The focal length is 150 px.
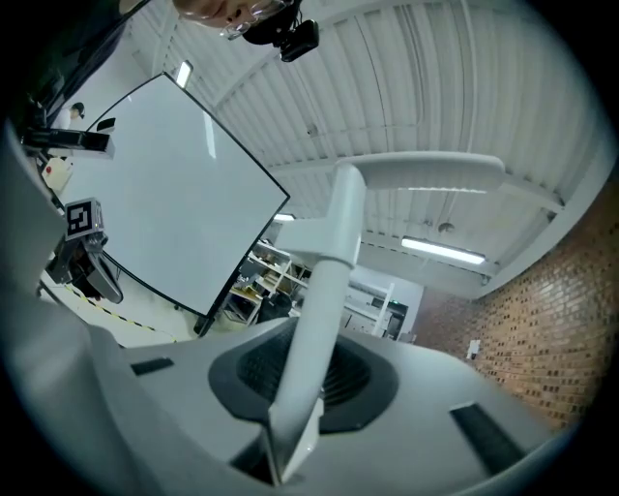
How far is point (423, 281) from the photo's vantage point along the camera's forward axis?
2.389m

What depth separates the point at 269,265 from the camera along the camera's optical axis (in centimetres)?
324.7

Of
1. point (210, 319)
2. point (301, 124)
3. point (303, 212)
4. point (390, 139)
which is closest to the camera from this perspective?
point (210, 319)

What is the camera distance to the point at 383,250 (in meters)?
3.026

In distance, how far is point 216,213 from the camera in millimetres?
681

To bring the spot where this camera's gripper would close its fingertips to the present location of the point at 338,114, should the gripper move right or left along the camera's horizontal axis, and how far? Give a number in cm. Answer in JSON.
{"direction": "right", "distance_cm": 35.5}

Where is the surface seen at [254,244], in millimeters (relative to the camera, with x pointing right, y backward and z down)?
(-314, -834, -10)

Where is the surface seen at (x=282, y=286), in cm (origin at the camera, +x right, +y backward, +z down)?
(-55.7, -314.2, 88.4)

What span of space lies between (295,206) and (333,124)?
2.181 m

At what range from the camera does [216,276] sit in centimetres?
70.2

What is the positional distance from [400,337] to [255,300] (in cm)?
674.3

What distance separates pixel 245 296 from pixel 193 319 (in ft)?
3.028

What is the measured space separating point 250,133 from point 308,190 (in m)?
1.474

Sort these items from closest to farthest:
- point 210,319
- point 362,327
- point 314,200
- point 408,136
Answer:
point 210,319, point 408,136, point 362,327, point 314,200

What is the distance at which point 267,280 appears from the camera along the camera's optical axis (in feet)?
10.335

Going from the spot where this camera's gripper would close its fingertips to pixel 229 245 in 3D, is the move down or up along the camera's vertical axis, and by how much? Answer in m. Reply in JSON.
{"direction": "up", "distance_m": 0.057}

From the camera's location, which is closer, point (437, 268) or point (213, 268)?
point (213, 268)

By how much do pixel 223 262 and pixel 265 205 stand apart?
0.406 metres

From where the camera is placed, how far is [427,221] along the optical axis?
6.057 feet

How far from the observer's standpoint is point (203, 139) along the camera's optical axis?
0.580 m

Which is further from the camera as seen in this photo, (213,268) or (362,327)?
(362,327)

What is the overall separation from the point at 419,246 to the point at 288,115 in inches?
98.61

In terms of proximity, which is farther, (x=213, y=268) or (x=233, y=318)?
(x=233, y=318)

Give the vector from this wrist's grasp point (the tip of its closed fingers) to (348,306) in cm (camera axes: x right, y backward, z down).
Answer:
(65.2, -207.9, 90.7)

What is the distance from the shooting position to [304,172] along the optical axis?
2.116 meters

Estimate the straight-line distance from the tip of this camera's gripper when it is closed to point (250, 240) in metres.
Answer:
0.785

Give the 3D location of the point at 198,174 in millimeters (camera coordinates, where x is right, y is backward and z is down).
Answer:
(-557, -599, -363)
